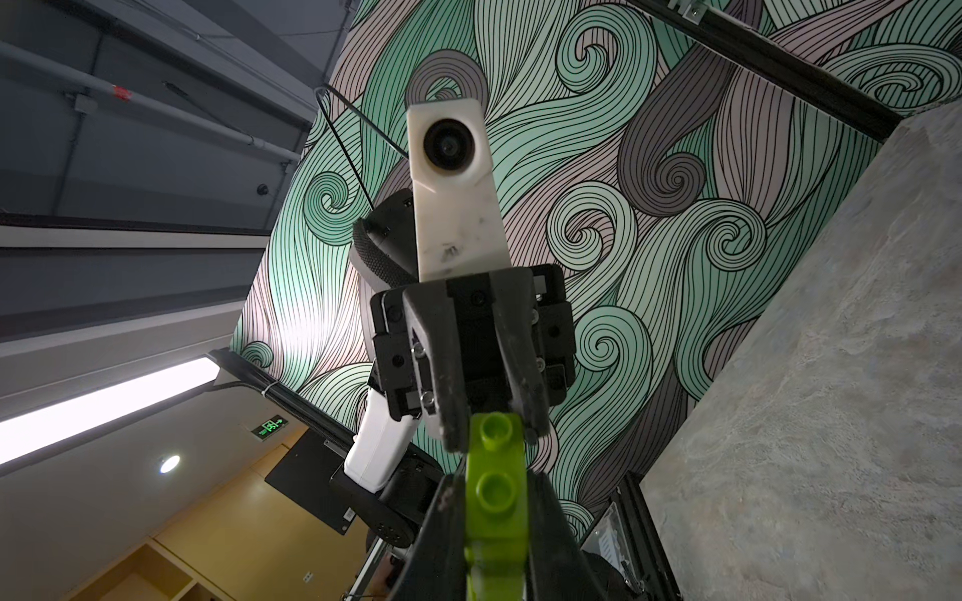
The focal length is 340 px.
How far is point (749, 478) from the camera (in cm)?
45.1
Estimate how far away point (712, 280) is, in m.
0.638
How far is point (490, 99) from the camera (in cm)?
67.3
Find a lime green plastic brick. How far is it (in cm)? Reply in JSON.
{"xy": [496, 504], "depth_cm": 7.7}
